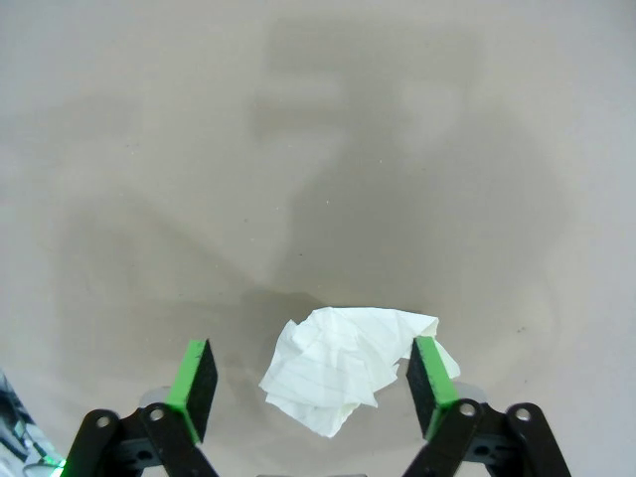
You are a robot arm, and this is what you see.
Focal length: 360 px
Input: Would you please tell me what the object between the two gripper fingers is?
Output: It is a crumpled white piece of thin material that looks like a tissue or paper towel.
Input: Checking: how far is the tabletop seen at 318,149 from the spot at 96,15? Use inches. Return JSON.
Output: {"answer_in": 4.7}
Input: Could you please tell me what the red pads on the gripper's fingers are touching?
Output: The pads on the gripper's fingers are green, not red.
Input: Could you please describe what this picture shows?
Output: A gripper with two black and green fingers is positioned around a crumpled white tissue-like item on a plain, light-coloured surface with soft shadows across it.
